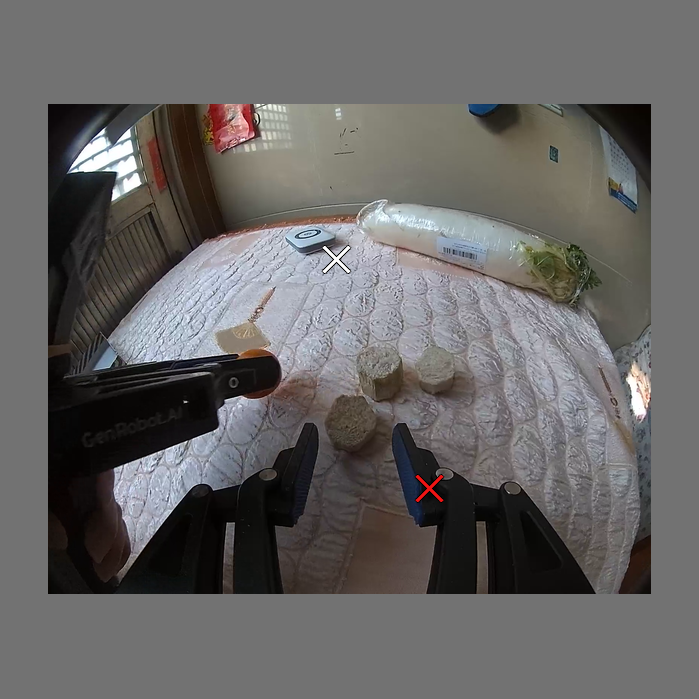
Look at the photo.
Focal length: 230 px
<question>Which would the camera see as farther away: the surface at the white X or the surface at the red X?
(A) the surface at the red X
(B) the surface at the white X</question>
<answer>(B) the surface at the white X</answer>
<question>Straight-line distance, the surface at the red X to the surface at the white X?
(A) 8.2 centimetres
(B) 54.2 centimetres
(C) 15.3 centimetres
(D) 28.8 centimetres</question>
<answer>(D) 28.8 centimetres</answer>
